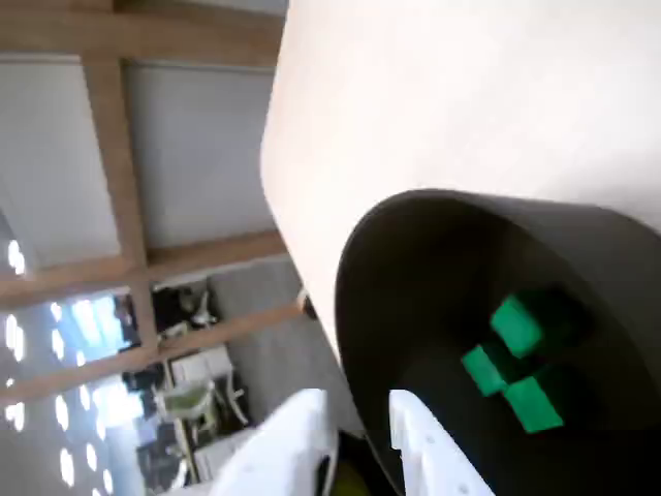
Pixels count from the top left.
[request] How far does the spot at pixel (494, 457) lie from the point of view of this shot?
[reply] 7.4 in
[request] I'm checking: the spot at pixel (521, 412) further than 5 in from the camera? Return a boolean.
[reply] true
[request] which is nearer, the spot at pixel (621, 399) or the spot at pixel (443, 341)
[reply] the spot at pixel (621, 399)
